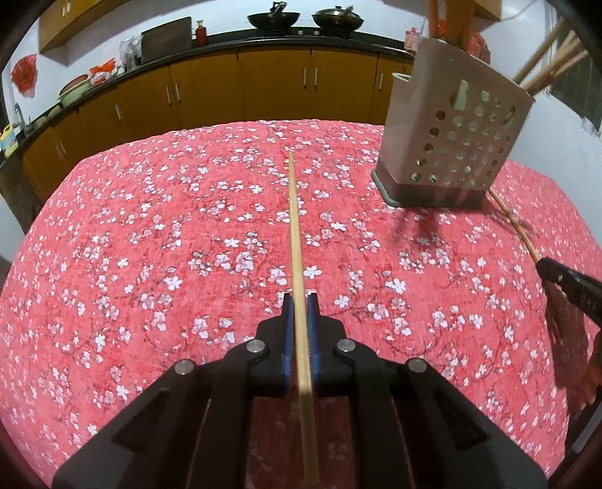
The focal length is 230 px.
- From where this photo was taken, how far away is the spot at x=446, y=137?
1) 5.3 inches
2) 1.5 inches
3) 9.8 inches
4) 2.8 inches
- 1
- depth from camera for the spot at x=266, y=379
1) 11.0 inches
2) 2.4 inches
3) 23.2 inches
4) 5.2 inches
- 2
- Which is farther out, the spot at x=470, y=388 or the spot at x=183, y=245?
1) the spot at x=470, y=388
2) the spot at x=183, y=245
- 2
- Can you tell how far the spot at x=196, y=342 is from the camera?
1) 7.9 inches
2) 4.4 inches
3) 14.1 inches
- 2
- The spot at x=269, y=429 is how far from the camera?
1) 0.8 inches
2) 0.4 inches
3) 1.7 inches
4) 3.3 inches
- 4
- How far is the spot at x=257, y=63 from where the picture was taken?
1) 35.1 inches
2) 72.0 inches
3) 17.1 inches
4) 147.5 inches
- 1
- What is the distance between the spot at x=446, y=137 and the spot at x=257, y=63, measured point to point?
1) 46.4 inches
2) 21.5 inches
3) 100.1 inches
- 1
